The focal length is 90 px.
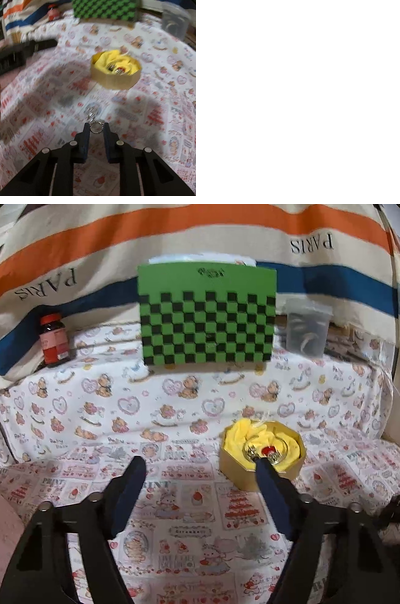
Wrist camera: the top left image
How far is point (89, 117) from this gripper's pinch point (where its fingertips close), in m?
0.031

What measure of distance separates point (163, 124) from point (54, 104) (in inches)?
8.62

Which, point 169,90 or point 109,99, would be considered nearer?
point 109,99

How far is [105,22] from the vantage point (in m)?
0.195

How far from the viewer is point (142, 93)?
0.635ft

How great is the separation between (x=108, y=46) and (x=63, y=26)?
0.192 meters

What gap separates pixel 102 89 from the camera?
197mm

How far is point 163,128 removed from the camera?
0.138 meters

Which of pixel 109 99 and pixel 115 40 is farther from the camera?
pixel 115 40

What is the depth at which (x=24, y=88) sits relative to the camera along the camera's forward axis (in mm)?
196

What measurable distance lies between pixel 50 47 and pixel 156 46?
9.44 inches

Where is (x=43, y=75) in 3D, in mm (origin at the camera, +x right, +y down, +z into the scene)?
(-157, -67, 226)

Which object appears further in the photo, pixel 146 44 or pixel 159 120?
pixel 146 44

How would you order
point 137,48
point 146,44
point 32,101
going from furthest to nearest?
point 137,48, point 146,44, point 32,101

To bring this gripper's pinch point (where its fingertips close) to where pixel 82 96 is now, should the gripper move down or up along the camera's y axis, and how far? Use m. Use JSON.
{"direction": "up", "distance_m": 0.045}

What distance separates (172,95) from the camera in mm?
193

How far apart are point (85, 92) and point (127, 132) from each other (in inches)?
4.46

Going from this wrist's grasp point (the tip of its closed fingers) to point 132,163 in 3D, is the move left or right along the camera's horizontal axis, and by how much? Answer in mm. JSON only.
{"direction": "right", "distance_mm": 26}

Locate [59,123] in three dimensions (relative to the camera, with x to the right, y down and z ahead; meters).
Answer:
(-0.064, 0.043, 0.143)

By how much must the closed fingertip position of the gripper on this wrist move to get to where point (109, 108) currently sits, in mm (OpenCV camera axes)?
(22, -23, 39)

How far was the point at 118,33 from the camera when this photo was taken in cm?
20.6

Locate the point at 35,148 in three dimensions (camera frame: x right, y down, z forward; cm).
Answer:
(-10.5, 8.3, 11.2)

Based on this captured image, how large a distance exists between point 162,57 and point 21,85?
410 mm

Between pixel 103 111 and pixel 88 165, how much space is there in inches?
3.75

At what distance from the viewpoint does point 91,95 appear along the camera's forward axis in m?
0.186

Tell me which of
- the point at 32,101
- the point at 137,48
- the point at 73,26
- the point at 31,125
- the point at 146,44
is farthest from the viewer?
the point at 73,26

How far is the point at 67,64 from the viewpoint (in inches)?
9.94
